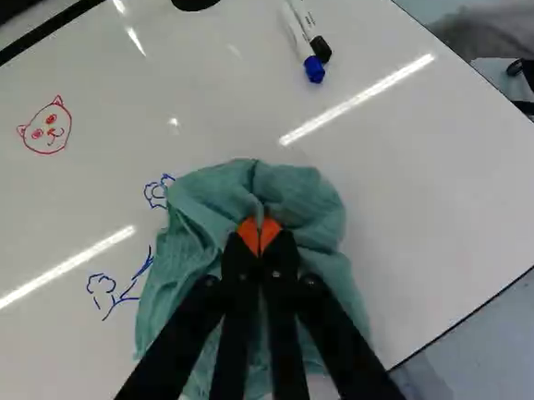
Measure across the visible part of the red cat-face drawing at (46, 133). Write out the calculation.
Actual span ≈ 7.1 cm
Edge pixels: (28, 148), (70, 114)
Span in the image = √((70 - 28)² + (148 - 114)²) = 54 px
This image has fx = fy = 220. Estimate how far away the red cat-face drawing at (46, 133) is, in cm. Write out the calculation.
Depth = focal length · actual span / span in the image = 220 · 7.1 / 54 = 28.9 cm
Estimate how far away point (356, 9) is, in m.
0.281
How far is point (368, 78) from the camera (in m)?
0.251
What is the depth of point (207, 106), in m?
0.269
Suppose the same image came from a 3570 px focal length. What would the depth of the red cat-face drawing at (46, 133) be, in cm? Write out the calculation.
Depth = focal length · actual span / span in the image = 3570 · 7.1 / 54 = 469.4 cm
